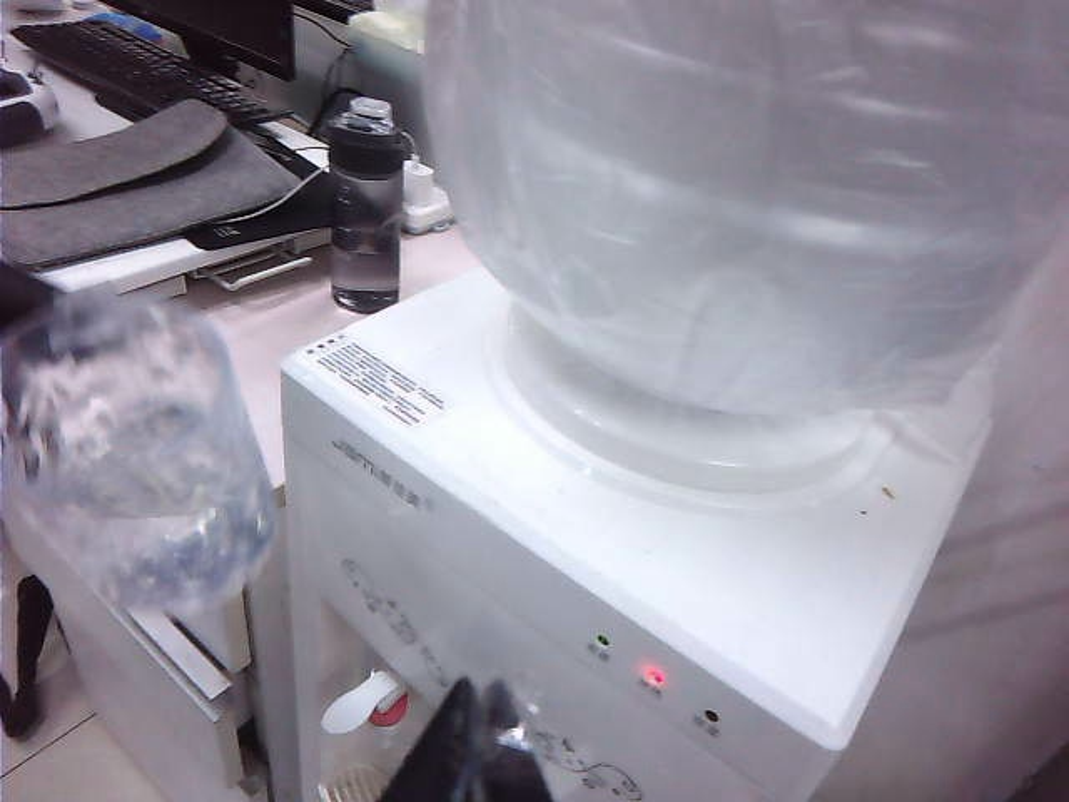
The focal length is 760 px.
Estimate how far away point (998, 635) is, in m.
0.524
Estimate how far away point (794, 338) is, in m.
0.269
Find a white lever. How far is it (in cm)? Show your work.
Location: (351, 710)
Endpoints: (326, 729), (397, 679)
Span in the image = √((397 − 326)² + (729 − 679)²) = 87 px
True span ≈ 4.5 cm
Depth = focal length × true span ÷ span in the image = 760 × 4.5 ÷ 87 = 39.3 cm
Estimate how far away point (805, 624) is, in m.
0.292
